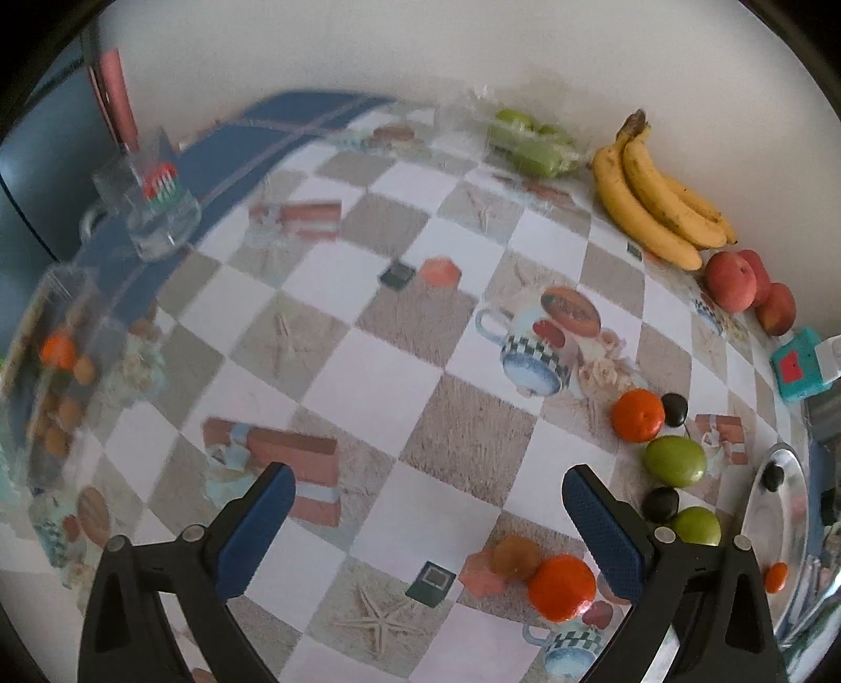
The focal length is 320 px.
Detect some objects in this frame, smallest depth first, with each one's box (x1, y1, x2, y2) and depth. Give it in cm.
- brown round nut: [489, 534, 542, 582]; 14.2 cm
- black olive: [641, 487, 679, 524]; 15.9 cm
- black olive: [661, 393, 688, 428]; 18.7 cm
- yellow banana: [622, 127, 726, 249]; 23.3 cm
- green apple: [488, 109, 535, 151]; 24.9 cm
- yellow banana: [592, 110, 702, 271]; 25.7 cm
- clear plastic bag: [436, 87, 592, 180]; 26.6 cm

